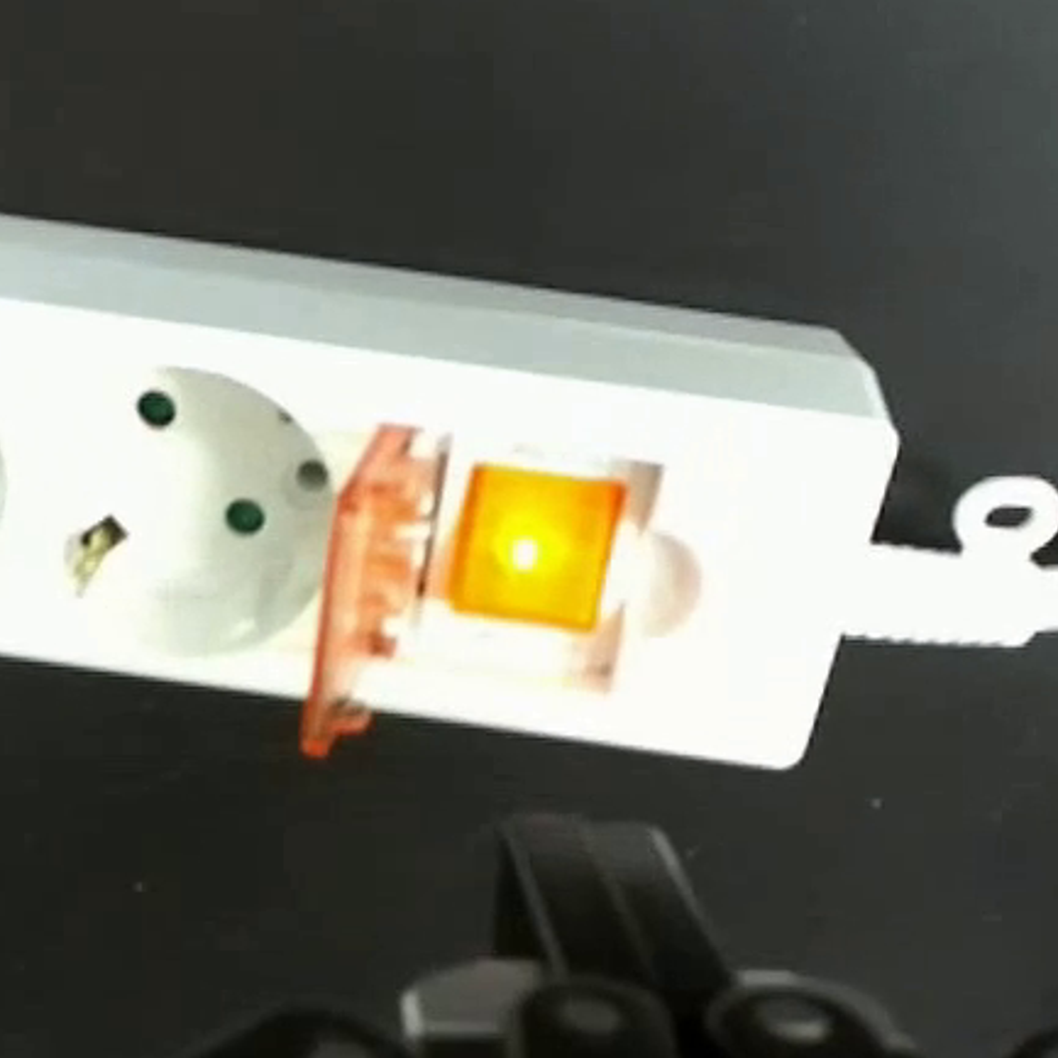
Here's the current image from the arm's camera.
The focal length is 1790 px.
**For a two-finger grasp, how wide is the bright orange switch? No need to be exact.**
2 cm

